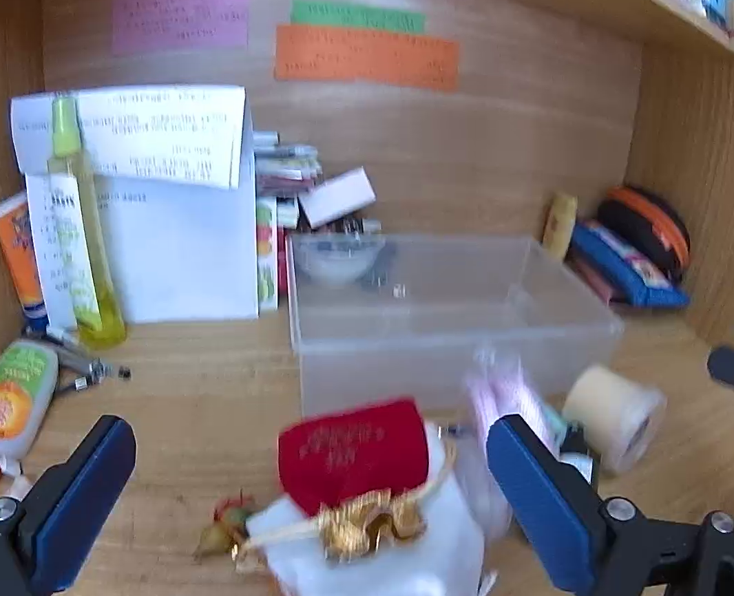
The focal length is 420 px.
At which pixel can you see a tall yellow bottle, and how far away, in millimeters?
(84, 238), 273 millimeters

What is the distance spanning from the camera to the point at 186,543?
0.635ft

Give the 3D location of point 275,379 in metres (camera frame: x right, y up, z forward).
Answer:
(-0.072, -0.065, 0.325)

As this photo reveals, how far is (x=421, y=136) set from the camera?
1.561 ft

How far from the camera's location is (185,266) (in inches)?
13.94

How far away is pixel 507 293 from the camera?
0.458m

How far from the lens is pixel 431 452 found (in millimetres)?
203

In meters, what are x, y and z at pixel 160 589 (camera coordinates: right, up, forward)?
(-0.104, -0.156, 0.165)

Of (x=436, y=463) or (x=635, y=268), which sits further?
(x=635, y=268)

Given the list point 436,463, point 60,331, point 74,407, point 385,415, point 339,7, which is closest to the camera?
point 436,463

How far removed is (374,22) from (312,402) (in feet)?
1.282

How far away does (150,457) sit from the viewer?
24.0 centimetres

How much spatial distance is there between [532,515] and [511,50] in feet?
1.716

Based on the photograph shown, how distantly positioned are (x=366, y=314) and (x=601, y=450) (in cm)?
25.4

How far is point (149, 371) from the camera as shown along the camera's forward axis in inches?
12.26

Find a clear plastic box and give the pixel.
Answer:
(442, 322)

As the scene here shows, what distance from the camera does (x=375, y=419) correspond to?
0.739ft

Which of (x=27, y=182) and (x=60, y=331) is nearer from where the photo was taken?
(x=27, y=182)

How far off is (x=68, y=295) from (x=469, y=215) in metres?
0.480
